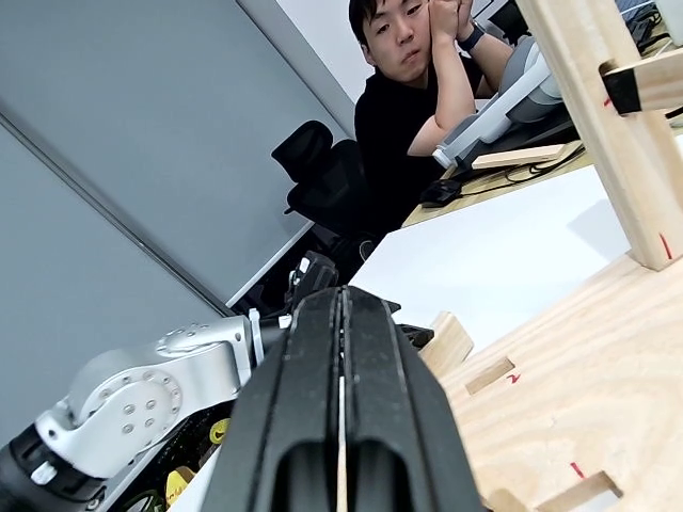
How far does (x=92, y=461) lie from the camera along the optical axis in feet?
0.638

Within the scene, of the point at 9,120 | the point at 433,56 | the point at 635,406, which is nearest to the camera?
the point at 635,406

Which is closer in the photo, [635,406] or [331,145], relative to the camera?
[635,406]

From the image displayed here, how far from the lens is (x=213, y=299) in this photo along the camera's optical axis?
52.83 inches

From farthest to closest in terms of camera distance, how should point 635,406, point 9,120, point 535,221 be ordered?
point 9,120, point 535,221, point 635,406

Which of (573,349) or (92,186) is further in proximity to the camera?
(92,186)

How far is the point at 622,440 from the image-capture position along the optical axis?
0.486ft

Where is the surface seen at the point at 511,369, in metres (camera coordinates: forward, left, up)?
(0.225, -0.118, -0.066)

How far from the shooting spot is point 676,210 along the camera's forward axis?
0.615 ft

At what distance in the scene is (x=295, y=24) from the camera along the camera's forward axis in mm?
1364

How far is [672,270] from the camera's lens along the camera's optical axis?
0.626 feet

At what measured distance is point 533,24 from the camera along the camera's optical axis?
0.163 metres

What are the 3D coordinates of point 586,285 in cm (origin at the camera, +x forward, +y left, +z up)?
(22.6, -17.2, -0.7)

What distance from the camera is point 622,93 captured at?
0.161 m

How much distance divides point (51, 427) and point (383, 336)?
0.773 feet

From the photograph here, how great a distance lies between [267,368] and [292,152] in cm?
129.4

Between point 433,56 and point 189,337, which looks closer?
point 189,337

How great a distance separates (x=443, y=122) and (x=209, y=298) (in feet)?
3.514

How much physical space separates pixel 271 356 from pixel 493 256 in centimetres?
35.7

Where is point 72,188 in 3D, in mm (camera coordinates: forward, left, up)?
(1137, 946, 305)

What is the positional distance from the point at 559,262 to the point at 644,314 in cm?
11.3

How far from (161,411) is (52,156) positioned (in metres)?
1.353

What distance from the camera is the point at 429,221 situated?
23.41 inches
